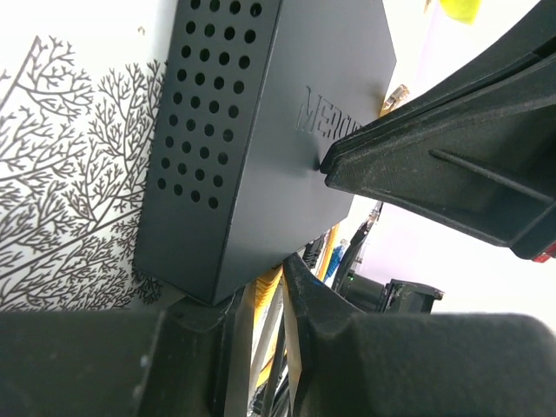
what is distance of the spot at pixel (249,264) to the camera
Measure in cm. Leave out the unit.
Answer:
9.0
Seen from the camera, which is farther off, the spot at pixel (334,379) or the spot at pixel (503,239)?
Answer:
spot at pixel (503,239)
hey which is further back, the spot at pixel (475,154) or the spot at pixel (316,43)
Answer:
spot at pixel (475,154)
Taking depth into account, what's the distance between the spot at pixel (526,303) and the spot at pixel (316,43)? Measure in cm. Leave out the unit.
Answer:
82.6
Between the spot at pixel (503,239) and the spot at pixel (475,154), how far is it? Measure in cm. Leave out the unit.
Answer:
3.8
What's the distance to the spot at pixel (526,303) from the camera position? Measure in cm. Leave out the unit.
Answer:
69.1
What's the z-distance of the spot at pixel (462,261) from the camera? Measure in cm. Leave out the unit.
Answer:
72.3
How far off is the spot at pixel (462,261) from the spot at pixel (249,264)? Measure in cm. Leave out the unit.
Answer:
76.2
